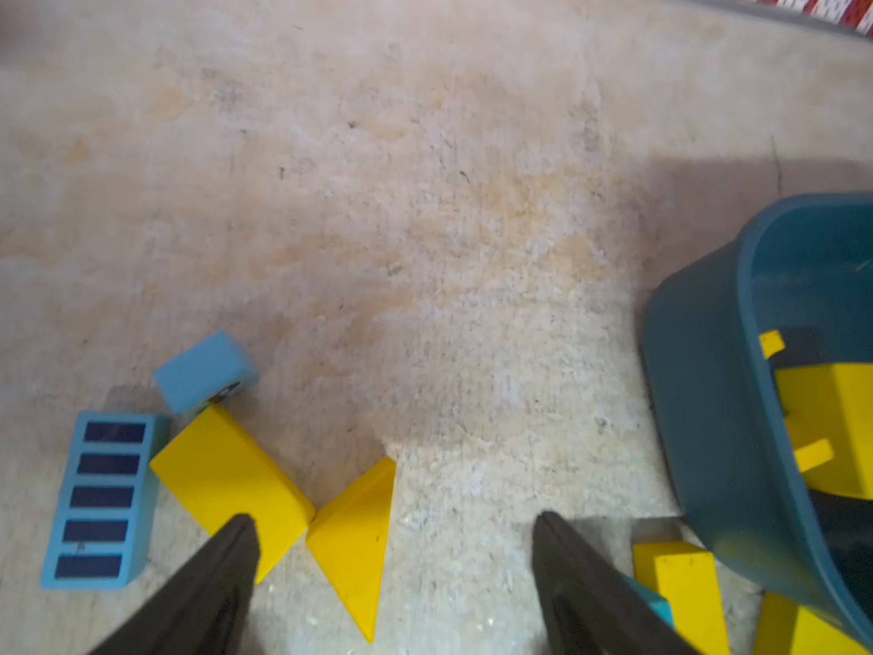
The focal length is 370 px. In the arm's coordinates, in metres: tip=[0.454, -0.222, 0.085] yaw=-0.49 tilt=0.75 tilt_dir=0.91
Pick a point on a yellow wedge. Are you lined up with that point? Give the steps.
Yellow wedge: at (353, 544)
Spot straight below the gripper: (373, 500)
Error right in the image: about -0.007 m
Error up in the image: about -0.014 m
Image right, in the arm's axes = (cos(yaw), sin(yaw)) = (cos(-0.49), sin(-0.49)) = (0.882, -0.471)
Image up, in the arm's axes = (-sin(yaw), cos(yaw)) = (0.471, 0.882)
Move = error right * image right + error up * image up = -0.007 * (0.882, -0.471) + (-0.014) * (0.471, 0.882) = (-0.013, -0.009) m
New position = tip + move = (0.454, -0.222) + (-0.013, -0.009) = (0.441, -0.231) m
Length of the move = sqrt((-0.013)^2 + (-0.009)^2) = 0.016 m
Lined up (within 0.02 m)? 0.016 < 0.02, so yes
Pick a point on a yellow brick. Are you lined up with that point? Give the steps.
Yellow brick: at (226, 481)
Spot straight below the gripper: (373, 500)
Error right in the image: about -0.057 m
Error up in the image: about 0.006 m
Image right, in the arm's axes = (cos(yaw), sin(yaw)) = (cos(-0.49), sin(-0.49)) = (0.882, -0.471)
Image up, in the arm's axes = (-sin(yaw), cos(yaw)) = (0.471, 0.882)
Move = error right * image right + error up * image up = -0.057 * (0.882, -0.471) + 0.006 * (0.471, 0.882) = (-0.047, 0.032) m
New position = tip + move = (0.454, -0.222) + (-0.047, 0.032) = (0.407, -0.190) m
Length of the move = sqrt((-0.047)^2 + 0.032^2) = 0.057 m
Lined up (within 0.02 m)? 0.057 >= 0.02, so no
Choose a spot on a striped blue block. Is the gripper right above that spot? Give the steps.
Striped blue block: at (102, 498)
Spot straight below the gripper: (373, 500)
Error right in the image: about -0.101 m
Error up in the image: about 0.002 m
Image right, in the arm's axes = (cos(yaw), sin(yaw)) = (cos(-0.49), sin(-0.49)) = (0.882, -0.471)
Image up, in the arm's axes = (-sin(yaw), cos(yaw)) = (0.471, 0.882)
Move = error right * image right + error up * image up = -0.101 * (0.882, -0.471) + 0.002 * (0.471, 0.882) = (-0.088, 0.049) m
New position = tip + move = (0.454, -0.222) + (-0.088, 0.049) = (0.366, -0.173) m
Length of the move = sqrt((-0.088)^2 + 0.049^2) = 0.101 m
Lined up (within 0.02 m)? 0.101 >= 0.02, so no
